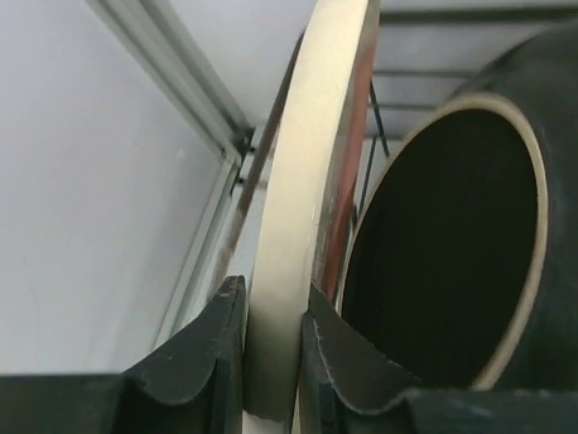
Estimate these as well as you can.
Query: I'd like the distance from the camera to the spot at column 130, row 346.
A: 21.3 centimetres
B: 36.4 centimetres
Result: B
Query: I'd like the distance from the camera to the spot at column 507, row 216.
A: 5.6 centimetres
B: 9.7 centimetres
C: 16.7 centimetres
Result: C
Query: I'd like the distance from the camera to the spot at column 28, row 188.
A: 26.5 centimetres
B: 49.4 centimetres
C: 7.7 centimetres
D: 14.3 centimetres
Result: A
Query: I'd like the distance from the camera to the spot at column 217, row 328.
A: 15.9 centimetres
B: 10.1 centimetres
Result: B
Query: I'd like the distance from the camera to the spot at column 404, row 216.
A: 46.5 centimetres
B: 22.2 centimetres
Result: B
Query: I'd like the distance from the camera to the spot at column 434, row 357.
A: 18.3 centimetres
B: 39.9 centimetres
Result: A
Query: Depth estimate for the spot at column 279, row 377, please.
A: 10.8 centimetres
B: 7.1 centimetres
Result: A
